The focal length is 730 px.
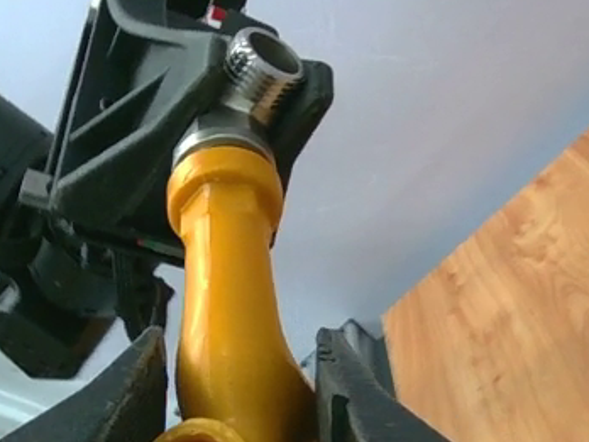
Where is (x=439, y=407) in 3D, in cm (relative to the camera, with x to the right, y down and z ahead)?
(11.1, 14.3, 55.7)

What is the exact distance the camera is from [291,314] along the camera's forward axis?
785mm

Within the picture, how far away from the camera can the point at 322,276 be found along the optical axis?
0.767 m

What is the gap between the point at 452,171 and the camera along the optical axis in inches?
28.35

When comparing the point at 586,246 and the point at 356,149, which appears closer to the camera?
the point at 586,246

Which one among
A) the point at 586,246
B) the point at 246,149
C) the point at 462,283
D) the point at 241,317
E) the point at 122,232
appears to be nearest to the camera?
the point at 241,317

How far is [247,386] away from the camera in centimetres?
12.9

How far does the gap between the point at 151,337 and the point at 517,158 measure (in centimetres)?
63.0

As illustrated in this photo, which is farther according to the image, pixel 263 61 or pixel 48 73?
pixel 48 73

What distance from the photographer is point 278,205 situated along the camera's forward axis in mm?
173

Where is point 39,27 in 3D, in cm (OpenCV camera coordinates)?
(-23.8, -18.0, 68.0)

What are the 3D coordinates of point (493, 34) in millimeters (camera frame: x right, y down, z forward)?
(181, -170, 678)

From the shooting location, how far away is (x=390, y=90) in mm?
696

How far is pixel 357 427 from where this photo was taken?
0.302ft

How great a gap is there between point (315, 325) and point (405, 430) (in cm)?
70.2

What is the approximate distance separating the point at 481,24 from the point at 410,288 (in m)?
0.271

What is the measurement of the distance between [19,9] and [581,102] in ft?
1.741

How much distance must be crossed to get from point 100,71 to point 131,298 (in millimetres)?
112

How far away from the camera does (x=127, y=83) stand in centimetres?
24.6

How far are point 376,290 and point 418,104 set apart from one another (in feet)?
0.652

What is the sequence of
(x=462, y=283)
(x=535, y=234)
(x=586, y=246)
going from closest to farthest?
(x=586, y=246), (x=535, y=234), (x=462, y=283)

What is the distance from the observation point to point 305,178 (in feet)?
2.397

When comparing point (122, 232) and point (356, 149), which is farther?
point (356, 149)
